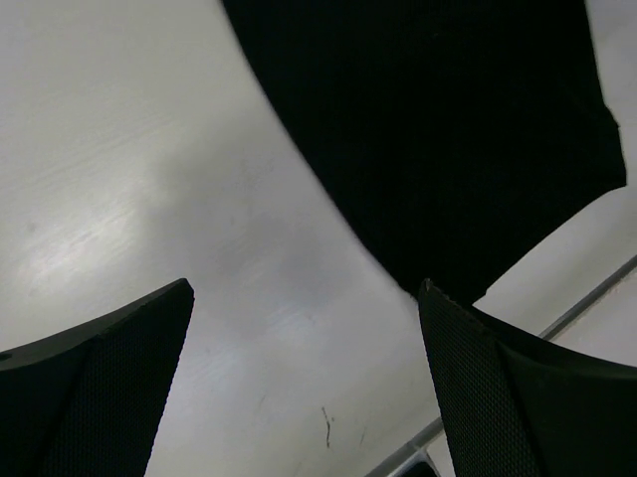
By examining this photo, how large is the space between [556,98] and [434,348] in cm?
35.8

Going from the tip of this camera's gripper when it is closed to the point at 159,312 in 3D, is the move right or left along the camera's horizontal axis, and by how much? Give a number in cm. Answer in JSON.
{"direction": "left", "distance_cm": 4.2}

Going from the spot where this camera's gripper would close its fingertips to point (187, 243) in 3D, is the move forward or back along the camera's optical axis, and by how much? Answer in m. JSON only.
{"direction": "forward", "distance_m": 0.137}

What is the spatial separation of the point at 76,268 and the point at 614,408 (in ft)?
0.97

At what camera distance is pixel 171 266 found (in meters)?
0.28

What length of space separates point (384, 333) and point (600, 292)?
0.27 m

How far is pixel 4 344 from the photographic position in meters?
0.26

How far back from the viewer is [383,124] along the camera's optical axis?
12.57 inches

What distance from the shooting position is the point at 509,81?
353mm

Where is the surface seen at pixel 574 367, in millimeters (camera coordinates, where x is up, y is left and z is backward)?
(-22, -45, -68)

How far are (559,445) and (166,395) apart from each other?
4.30 inches

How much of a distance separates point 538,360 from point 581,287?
1.407 ft

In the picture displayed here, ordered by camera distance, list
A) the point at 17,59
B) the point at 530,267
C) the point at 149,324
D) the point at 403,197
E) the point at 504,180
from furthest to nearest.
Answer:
the point at 530,267 → the point at 504,180 → the point at 403,197 → the point at 17,59 → the point at 149,324

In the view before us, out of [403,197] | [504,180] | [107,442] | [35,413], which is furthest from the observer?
[504,180]

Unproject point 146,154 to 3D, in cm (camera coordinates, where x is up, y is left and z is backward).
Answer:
(6.1, 11.9, -27.0)

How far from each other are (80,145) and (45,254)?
0.08m

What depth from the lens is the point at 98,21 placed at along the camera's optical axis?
0.25 meters

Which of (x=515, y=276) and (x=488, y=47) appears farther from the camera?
(x=515, y=276)

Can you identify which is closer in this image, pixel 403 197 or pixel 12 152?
pixel 12 152

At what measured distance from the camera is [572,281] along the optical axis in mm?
419

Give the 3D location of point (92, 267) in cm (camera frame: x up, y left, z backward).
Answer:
(-1.8, 15.7, -26.8)

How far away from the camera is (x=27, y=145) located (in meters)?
0.25

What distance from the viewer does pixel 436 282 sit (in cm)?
35.9

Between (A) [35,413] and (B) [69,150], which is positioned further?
(B) [69,150]

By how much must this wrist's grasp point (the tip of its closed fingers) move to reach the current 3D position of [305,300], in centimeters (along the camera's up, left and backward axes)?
(-3.1, 0.5, -17.2)

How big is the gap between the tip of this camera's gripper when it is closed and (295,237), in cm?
16.4

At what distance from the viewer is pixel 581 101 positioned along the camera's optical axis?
38.5 centimetres
